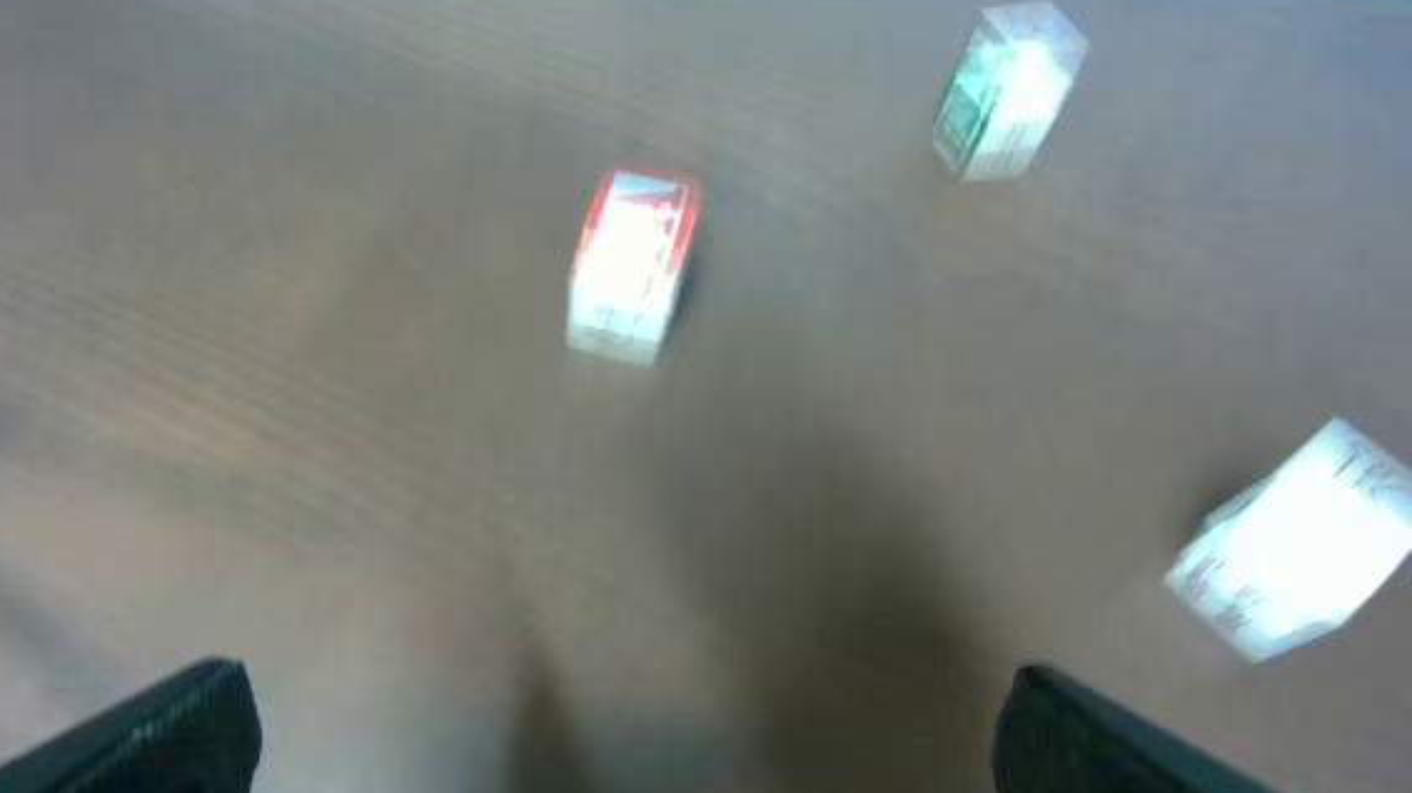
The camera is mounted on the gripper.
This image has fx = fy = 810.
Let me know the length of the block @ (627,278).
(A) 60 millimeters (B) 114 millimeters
A

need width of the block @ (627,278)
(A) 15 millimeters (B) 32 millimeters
B

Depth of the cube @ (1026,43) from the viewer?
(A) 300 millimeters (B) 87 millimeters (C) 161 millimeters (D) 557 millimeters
A

